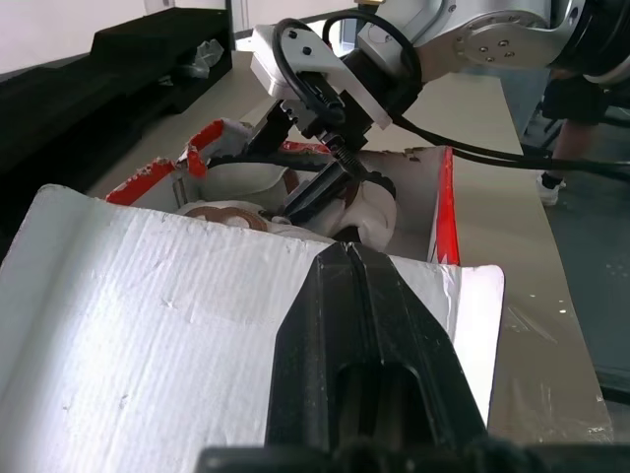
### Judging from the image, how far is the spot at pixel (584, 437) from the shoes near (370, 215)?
15.8 centimeters

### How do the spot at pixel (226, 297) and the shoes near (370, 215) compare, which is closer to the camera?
the spot at pixel (226, 297)

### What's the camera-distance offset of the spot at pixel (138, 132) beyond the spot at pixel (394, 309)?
37.7 centimeters

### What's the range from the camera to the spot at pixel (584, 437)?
18.8 centimeters

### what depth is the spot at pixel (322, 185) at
24.5 centimeters

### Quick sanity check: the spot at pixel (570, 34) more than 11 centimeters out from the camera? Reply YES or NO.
YES

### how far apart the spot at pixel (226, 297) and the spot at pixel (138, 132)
37.9 centimeters

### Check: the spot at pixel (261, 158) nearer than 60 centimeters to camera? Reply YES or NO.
YES

